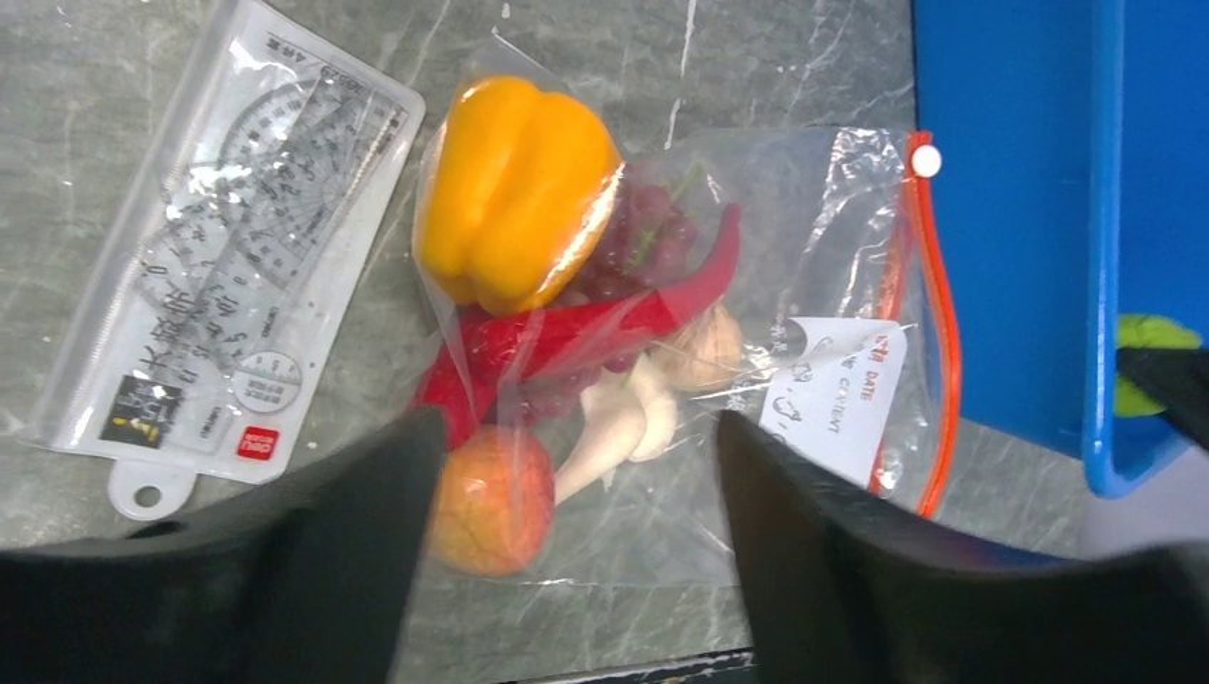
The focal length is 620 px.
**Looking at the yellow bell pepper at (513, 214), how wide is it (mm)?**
62

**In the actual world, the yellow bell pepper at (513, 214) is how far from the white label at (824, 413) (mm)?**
157

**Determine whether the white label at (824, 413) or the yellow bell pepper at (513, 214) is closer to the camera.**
yellow bell pepper

